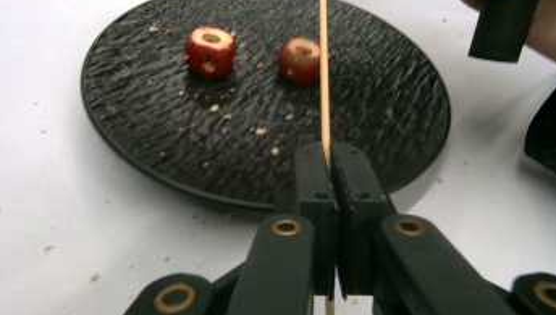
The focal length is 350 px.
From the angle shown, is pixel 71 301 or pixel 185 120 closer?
pixel 71 301

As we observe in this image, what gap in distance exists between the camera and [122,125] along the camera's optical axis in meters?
0.16

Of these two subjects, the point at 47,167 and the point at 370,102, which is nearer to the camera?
the point at 47,167

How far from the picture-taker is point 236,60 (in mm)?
227

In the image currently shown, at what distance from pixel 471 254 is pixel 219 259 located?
11.6 cm

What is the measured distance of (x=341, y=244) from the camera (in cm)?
8.2

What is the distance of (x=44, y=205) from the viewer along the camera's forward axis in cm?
15.5

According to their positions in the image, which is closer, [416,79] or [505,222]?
[505,222]

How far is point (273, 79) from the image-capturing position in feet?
0.72

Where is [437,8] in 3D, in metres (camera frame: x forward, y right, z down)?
(0.339, 0.158, -0.148)

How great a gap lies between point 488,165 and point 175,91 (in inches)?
7.33

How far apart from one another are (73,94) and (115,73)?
0.03 meters

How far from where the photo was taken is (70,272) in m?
0.14

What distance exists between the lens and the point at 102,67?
18.9 centimetres

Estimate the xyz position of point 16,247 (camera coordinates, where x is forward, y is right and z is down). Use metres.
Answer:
(0.142, -0.104, 0.036)

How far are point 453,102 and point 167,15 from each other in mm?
205

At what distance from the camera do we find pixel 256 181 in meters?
0.15
